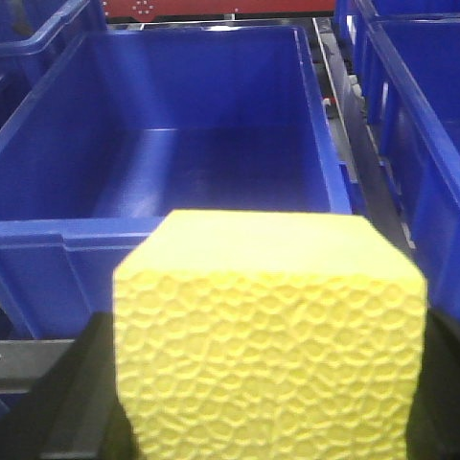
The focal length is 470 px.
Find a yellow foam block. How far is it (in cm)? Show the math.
Pixel: (268, 330)
Endpoints: (113, 334), (424, 334)
Span in pixels = 424 - 113 = 311 px
Real span ≈ 5.4 cm
Depth = focal length · real span / span in pixels = 470 · 5.4 / 311 = 8.2 cm
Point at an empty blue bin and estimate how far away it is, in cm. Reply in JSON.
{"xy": [180, 162], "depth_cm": 76.1}
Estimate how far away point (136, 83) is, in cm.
79.0
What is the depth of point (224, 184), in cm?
71.4
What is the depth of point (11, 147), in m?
0.496
